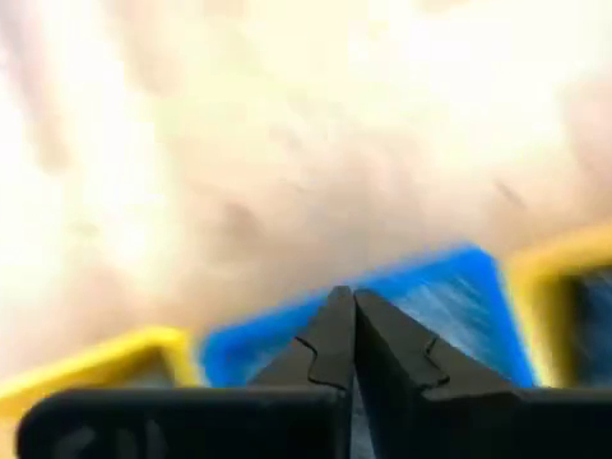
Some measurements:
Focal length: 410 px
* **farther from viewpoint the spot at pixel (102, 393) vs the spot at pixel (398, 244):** the spot at pixel (398, 244)
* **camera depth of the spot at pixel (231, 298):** 20.7 cm
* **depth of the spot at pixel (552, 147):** 18.7 cm
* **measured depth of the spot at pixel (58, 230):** 21.4 cm
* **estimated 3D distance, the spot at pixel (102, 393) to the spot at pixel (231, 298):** 17.3 cm
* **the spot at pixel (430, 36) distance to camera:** 18.9 cm
